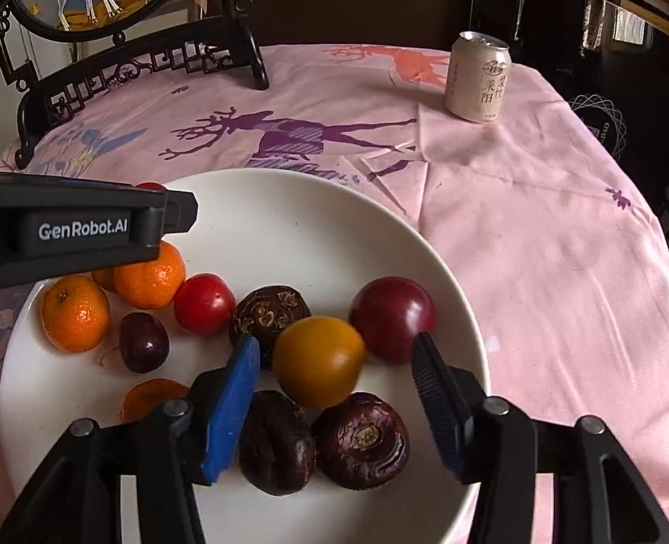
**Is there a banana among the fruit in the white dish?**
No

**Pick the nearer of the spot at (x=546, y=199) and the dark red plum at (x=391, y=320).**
The dark red plum at (x=391, y=320) is in front.

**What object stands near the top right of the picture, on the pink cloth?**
A drink can

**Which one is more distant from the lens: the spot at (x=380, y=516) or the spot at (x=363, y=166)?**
The more distant is the spot at (x=363, y=166).

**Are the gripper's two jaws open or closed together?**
Open

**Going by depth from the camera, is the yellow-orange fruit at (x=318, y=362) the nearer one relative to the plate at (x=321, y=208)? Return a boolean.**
true

